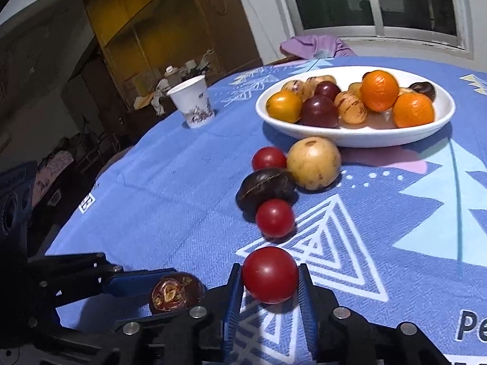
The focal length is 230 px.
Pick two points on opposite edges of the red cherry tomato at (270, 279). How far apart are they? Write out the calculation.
Actual size: about 3.1 cm
Edges: (270, 246), (270, 303)
Size in the image = 303 - 246 = 57 px
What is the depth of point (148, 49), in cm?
134.9
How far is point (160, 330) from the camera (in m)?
0.070
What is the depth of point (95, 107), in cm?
241.7
